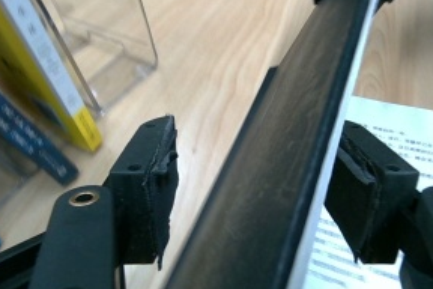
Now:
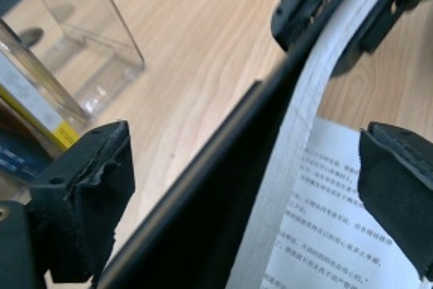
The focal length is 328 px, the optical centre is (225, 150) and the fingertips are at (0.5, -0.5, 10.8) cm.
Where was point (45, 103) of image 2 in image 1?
[71, 83]
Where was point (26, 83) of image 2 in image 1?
[57, 58]
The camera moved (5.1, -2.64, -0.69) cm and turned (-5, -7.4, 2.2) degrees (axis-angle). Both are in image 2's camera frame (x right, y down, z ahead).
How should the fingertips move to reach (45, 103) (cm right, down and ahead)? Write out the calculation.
Same point in image 1: (71, 83)
Lens distortion: small
Without the rotation = (71, 83) rotated by (5, 7.4, -2.2) degrees = (115, 62)
Disparity in x = 115 - 45 = 70 px
Pixels from centre = 115 - 225 = -110 px
Depth = (focal length * move right - pixels from centre * move ahead) / disparity = (328 * 5.1 - (-110) * (-0.69)) / 70 = (1672.8 - 75.9) / 70 = 1596.9 / 70 = 22.8 cm
Right of the camera ≈ -12.7 cm
Down from the camera ≈ -3.3 cm
From the fingertips = (right, down, depth) - fingertips = (-12.7, -3.3, 22.8) - (0.5, -0.5, 10.8) = (-13.2, -2.8, 12.0) cm
Between the fingers? no
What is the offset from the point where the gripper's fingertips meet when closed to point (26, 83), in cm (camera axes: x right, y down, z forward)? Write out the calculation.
Same point in image 1: (57, 58)
Lens distortion: small
Without the rotation = (57, 58) rotated by (5, 7.4, -2.2) degrees = (100, 38)
Disparity in x = 100 - 26 = 74 px
Pixels from centre = 100 - 225 = -125 px
Depth = (focal length * move right - pixels from centre * move ahead) / disparity = (328 * 5.1 - (-125) * (-0.69)) / 74 = (1672.8 - 86.25) / 74 = 1586.55 / 74 = 21.4 cm
Right of the camera ≈ -13.1 cm
Down from the camera ≈ -4.5 cm
From the fingertips = (right, down, depth) - fingertips = (-13.1, -4.5, 21.4) - (0.5, -0.5, 10.8) = (-13.6, -4.0, 10.6) cm
Between the fingers? no
